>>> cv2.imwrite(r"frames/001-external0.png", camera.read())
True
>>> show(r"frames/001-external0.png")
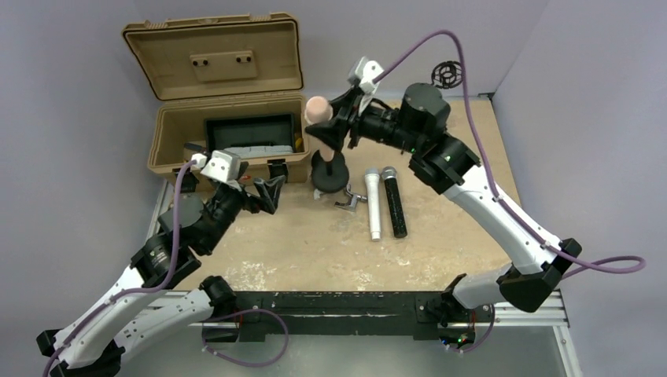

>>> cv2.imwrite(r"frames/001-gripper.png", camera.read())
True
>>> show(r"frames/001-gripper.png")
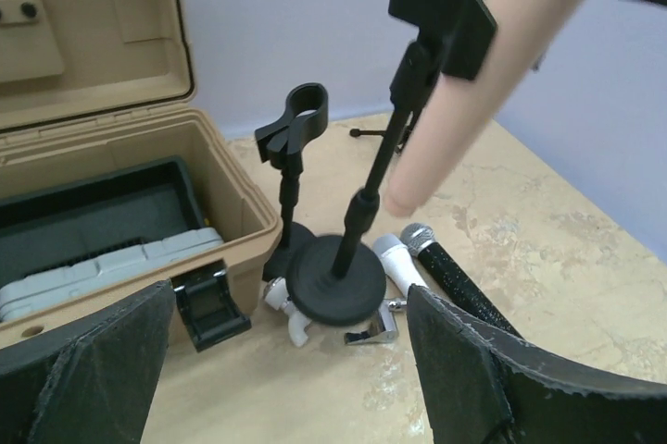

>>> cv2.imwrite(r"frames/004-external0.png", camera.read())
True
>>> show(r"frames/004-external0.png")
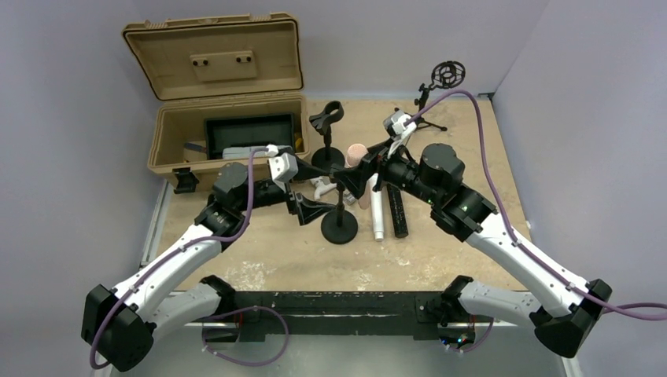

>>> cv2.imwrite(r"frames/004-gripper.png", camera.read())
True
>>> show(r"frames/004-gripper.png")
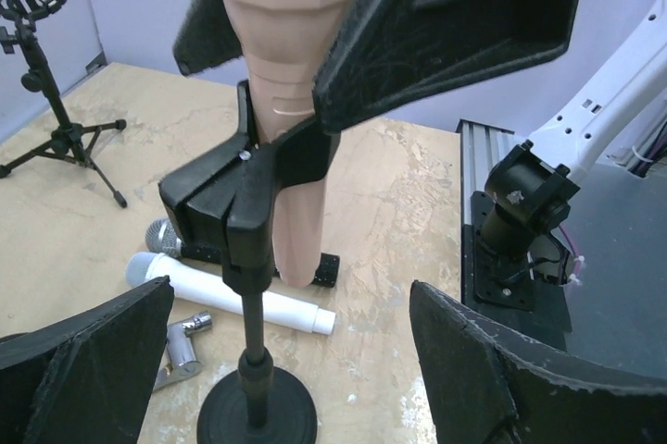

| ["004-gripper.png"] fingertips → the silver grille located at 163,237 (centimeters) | 34.9 |
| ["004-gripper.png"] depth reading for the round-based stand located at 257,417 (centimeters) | 33.6 |
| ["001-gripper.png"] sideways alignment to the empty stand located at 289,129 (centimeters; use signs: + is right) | -1.5 |
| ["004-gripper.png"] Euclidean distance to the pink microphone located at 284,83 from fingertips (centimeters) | 7.3 |
